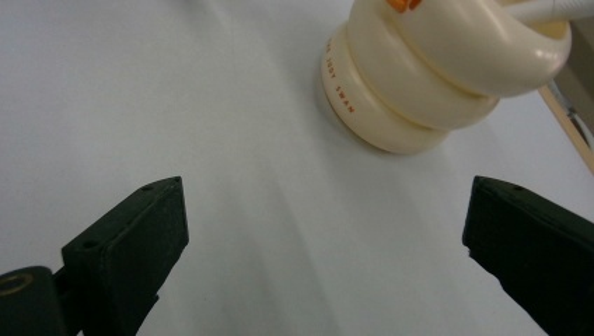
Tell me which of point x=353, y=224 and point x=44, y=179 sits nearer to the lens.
point x=44, y=179

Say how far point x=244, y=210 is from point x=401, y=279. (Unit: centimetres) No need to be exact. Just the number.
10

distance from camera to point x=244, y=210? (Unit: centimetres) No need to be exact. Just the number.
15

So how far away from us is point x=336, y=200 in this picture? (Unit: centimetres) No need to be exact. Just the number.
17

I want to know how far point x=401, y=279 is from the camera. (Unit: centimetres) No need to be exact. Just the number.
17

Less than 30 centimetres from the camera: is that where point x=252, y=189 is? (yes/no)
Yes.

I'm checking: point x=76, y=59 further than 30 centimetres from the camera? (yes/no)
No.

